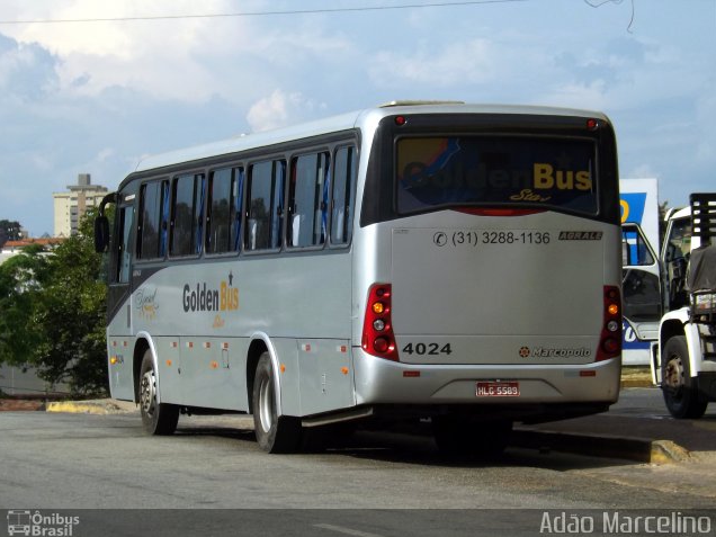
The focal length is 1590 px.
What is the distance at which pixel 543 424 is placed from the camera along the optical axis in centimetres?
1920

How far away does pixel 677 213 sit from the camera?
20.7 meters

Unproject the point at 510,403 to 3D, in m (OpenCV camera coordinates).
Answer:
(1.37, 1.21, 14.24)

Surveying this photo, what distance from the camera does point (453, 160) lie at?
46.6ft

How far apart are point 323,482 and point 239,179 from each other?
5132mm

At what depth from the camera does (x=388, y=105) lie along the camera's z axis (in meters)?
14.4

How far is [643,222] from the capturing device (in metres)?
34.2

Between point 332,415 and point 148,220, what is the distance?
19.6 ft

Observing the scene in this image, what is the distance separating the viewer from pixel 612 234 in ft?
48.0

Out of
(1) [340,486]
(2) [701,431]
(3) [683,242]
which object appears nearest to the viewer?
(1) [340,486]

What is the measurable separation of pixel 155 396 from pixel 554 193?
22.7 ft

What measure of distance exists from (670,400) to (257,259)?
6.59 metres

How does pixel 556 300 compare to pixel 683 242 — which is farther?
pixel 683 242

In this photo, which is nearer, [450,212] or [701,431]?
[450,212]

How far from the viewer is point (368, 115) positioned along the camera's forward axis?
14.3 metres

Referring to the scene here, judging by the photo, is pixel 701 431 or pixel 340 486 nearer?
pixel 340 486

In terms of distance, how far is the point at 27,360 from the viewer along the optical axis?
2613 inches

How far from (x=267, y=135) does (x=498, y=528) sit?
24.6 feet

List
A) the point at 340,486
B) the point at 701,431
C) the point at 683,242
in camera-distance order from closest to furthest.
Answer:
1. the point at 340,486
2. the point at 701,431
3. the point at 683,242

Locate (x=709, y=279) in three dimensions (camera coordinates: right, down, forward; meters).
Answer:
(4.13, 0.13, 18.64)

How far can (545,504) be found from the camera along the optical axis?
37.1 ft

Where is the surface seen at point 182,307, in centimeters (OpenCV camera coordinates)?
(-204, 46, 1853)

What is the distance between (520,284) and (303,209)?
2.47m
